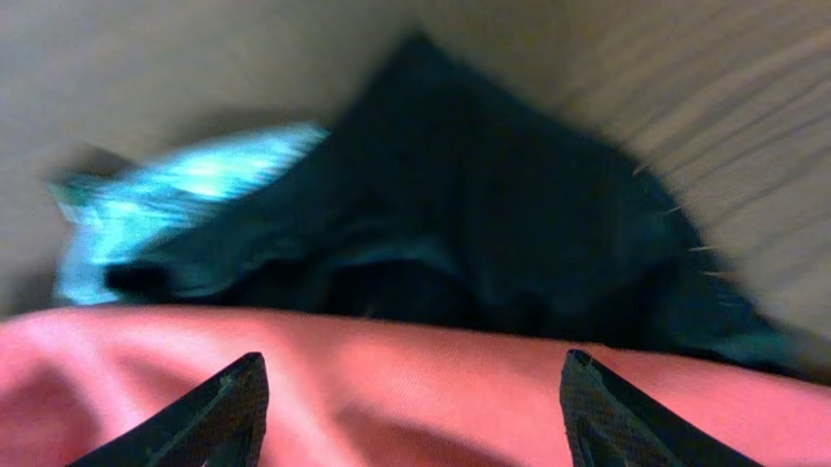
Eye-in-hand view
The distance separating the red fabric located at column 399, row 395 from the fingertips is 0.010 m.
